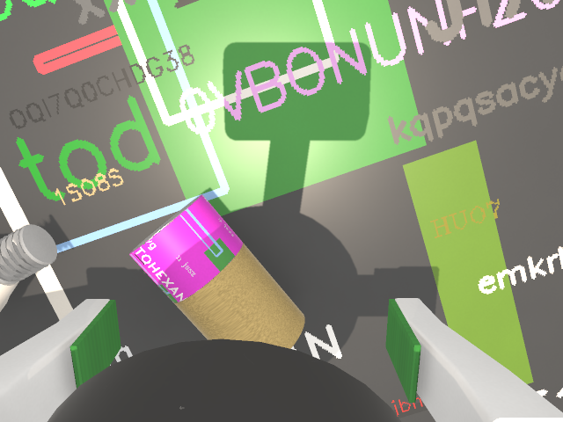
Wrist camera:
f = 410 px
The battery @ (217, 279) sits 136 millimeters from the camera.
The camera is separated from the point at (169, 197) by 162 millimeters.
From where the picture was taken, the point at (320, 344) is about 177 millimeters away.
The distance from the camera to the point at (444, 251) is 168 millimeters.
